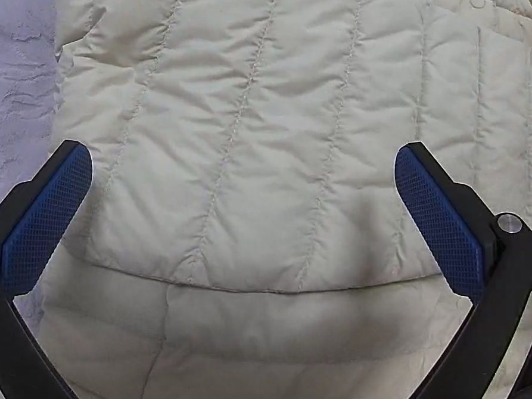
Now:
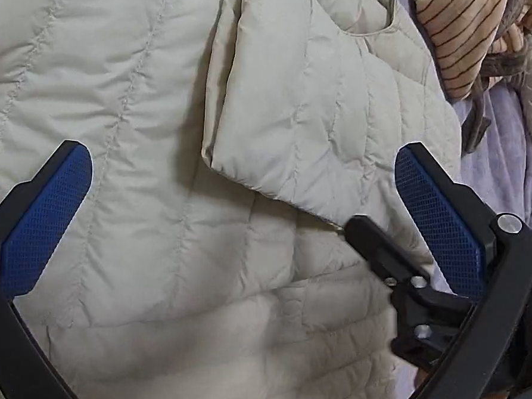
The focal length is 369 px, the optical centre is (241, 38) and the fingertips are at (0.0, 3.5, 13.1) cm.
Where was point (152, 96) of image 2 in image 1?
[280, 57]
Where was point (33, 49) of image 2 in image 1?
[166, 29]
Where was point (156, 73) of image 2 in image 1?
[281, 36]
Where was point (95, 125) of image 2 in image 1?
[223, 86]
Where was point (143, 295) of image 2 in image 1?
[271, 256]
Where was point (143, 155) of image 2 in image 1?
[274, 111]
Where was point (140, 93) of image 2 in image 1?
[268, 55]
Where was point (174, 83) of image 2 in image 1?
[300, 42]
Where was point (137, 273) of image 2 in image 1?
[265, 231]
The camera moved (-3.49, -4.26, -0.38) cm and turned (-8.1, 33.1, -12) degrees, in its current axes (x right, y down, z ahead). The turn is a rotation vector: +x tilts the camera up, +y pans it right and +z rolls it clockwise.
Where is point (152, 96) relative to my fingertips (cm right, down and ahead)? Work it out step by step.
In image 1: (280, 57)
Lens distortion: small
Without the rotation = (280, 57) rotated by (8.1, -33.1, 12) degrees = (54, -13)
Parallax in y = -13 - 96 = -109 px
Pixels from centre = -13 - 38 = -51 px
Depth = (focal length * move down - pixels from centre * move ahead) / parallax = (369 * (-4.26) - (-51) * (-0.38)) / (-109) = (-1571.94 - 19.38) / (-109) = -1591.32 / (-109) = 14.6 cm
Right of the camera = (x - centre x) * depth / focal length = (152 - 241) * 14.6 / 369 = -3.5 cm
Down from the camera = (y - centre y) * depth / focal length = (96 - 38) * 14.6 / 369 = 2.3 cm
From the fingertips = (right, down, depth) - fingertips = (-3.5, 2.3, 14.6) - (0.0, 3.5, 13.1) = (-3.5, -1.2, 1.5) cm
Between the fingers? no
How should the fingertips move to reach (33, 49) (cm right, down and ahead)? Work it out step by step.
In image 1: (166, 29)
Lens distortion: too large to triangulate
Depth ~ 11.1 cm
Right of the camera ~ -7.1 cm
Down from the camera ~ 0.4 cm
From the fingertips = (right, down, depth) - fingertips = (-7.1, 0.4, 11.1) - (0.0, 3.5, 13.1) = (-7.1, -3.1, -2.0) cm
Between the fingers? no
